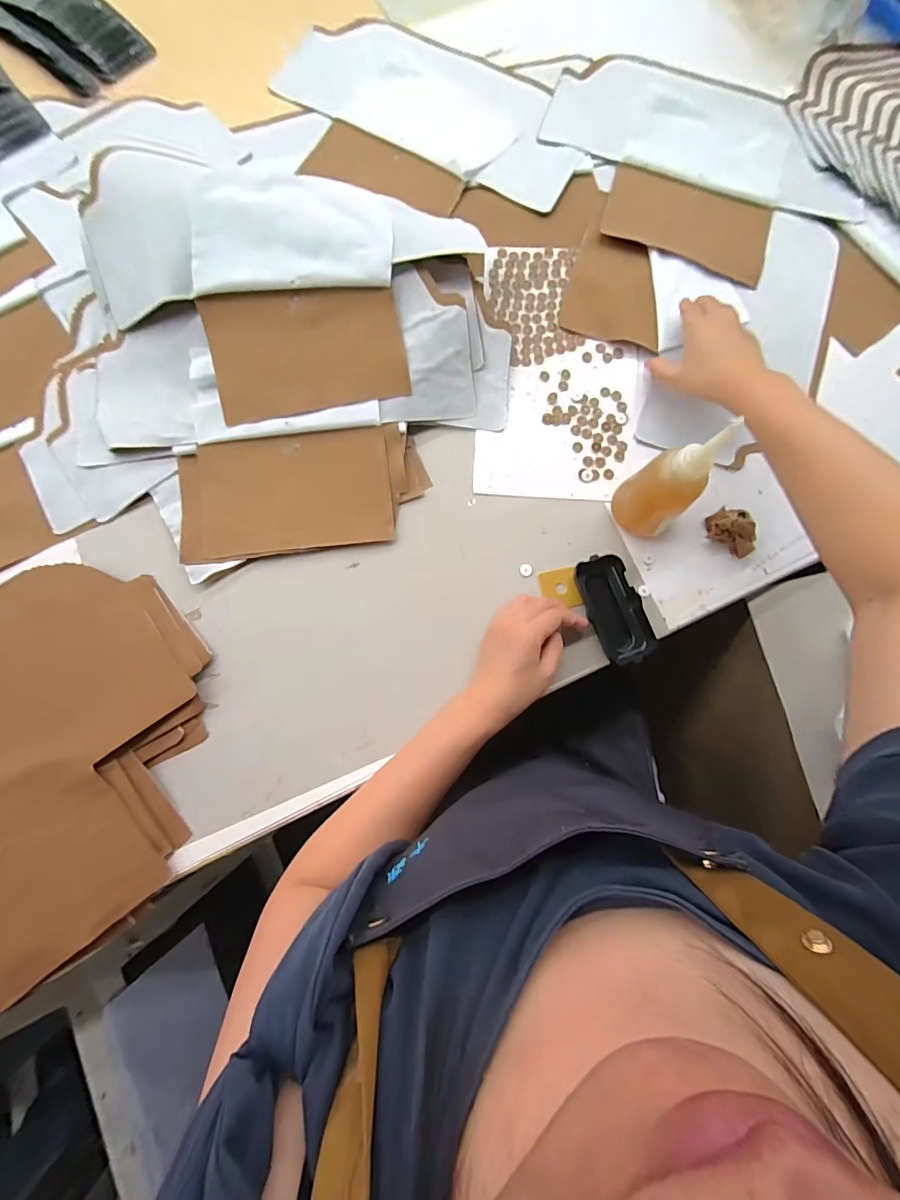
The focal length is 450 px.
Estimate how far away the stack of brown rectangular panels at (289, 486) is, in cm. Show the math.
Edge pixels: (181, 507), (429, 478)
Physical size: about 27.4 cm
Size in the image = sqrt((429 - 181)^2 + (507 - 478)^2) = 250 px
Distance = focal length * physical size / size in the image = 450 * 27.4 / 250 = 49.3 cm
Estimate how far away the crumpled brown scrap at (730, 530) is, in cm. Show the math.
Edge pixels: (704, 527), (756, 527)
Physical size: about 5.5 cm
Size in the image = 756 - 704 = 52 px
Distance = focal length * physical size / size in the image = 450 * 5.5 / 52 = 47.6 cm
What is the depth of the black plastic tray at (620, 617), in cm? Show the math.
Edge pixels: (590, 558), (641, 661)
Physical size: about 11.8 cm
Size in the image = sqrt((641 - 590)^2 + (661 - 558)^2) = 115 px
Distance = focal length * physical size / size in the image = 450 * 11.8 / 115 = 46.2 cm
